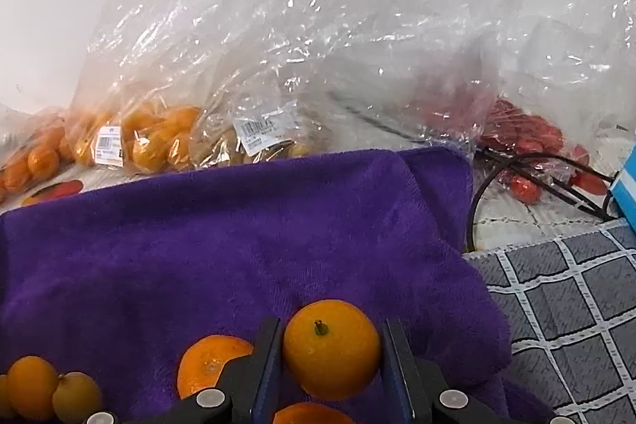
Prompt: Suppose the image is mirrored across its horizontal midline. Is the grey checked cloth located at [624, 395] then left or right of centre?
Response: right

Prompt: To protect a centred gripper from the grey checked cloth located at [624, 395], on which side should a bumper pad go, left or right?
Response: right

